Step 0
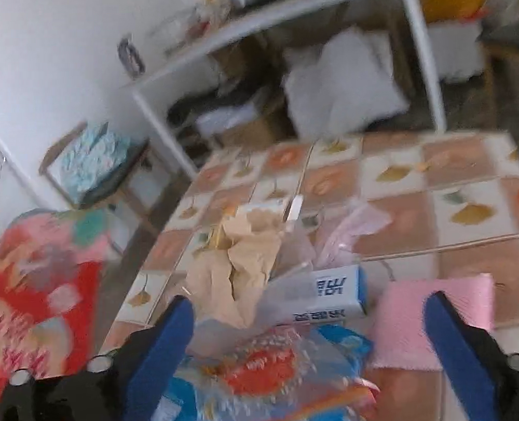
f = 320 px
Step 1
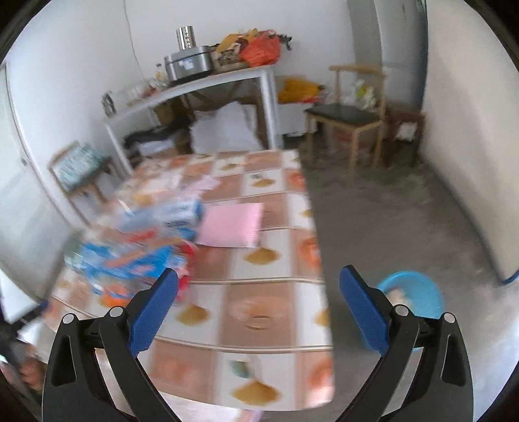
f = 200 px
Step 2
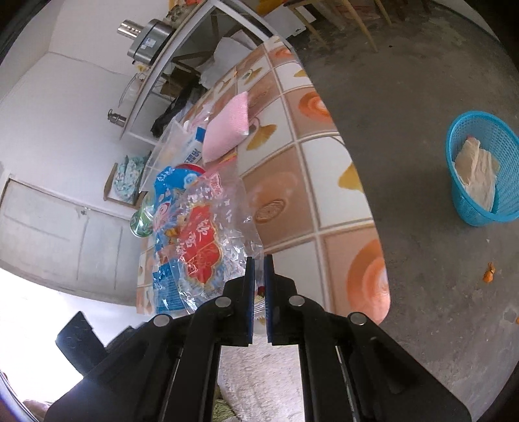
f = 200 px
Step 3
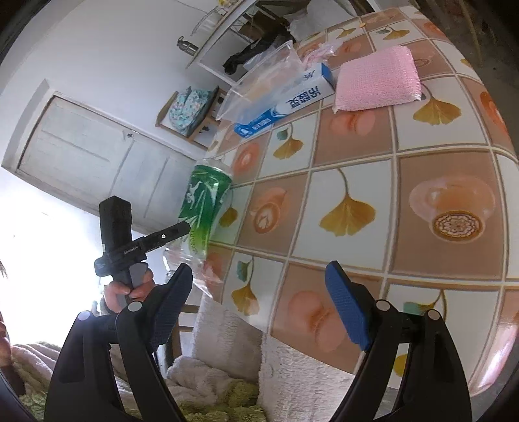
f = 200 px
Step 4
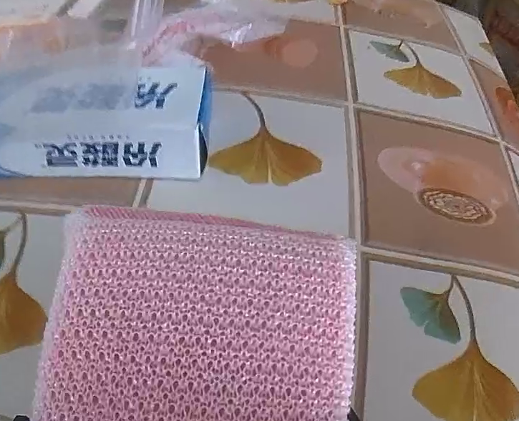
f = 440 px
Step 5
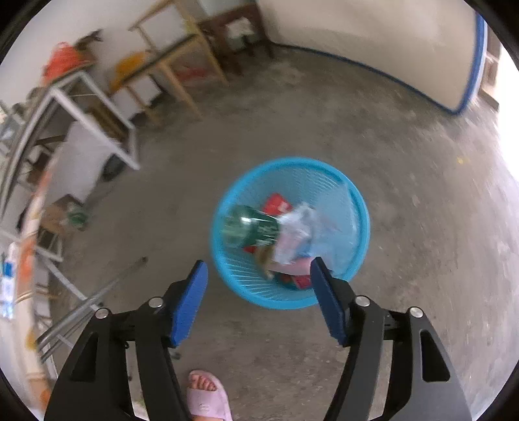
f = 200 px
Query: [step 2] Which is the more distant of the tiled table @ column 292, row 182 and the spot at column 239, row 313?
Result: the tiled table @ column 292, row 182
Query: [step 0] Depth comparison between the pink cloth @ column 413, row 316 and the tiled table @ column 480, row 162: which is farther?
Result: the tiled table
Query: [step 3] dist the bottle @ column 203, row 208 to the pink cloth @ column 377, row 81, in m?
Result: roughly 0.286 m
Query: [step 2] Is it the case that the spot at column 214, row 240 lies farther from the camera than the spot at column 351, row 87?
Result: no
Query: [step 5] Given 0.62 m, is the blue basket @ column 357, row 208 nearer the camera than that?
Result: yes
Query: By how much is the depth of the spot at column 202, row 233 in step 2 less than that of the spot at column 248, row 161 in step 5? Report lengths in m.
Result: 0.488 m
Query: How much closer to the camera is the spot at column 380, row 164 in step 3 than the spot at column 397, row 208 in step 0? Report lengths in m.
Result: 0.228 m
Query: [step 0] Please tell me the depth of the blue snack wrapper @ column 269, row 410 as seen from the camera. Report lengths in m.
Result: roughly 0.191 m
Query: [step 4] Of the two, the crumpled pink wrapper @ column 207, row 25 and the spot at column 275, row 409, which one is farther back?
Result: the crumpled pink wrapper @ column 207, row 25
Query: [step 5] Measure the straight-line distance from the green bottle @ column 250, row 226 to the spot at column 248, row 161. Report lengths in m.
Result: roughly 0.424 m
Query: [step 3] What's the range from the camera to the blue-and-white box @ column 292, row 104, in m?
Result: roughly 0.264 m
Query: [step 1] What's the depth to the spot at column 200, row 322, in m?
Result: roughly 0.235 m
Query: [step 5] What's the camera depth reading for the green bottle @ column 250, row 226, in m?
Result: roughly 0.294 m
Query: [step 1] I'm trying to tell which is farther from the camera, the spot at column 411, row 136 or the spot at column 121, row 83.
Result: the spot at column 121, row 83
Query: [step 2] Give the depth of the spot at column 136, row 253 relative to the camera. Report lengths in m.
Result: roughly 1.704 m
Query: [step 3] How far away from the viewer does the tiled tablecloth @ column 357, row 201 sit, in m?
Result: roughly 0.154 m
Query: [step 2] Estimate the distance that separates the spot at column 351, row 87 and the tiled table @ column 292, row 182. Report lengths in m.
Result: roughly 0.864 m
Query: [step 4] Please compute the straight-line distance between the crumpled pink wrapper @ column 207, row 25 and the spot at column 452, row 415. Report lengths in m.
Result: roughly 0.230 m
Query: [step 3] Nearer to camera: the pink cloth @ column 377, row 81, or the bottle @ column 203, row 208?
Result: the pink cloth
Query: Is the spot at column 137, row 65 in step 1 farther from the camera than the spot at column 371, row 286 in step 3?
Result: yes
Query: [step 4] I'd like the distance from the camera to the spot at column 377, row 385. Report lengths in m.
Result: roughly 0.149 m
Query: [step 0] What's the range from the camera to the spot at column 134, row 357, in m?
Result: roughly 0.084 m
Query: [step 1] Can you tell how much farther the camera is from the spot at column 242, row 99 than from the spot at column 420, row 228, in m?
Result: roughly 0.801 m
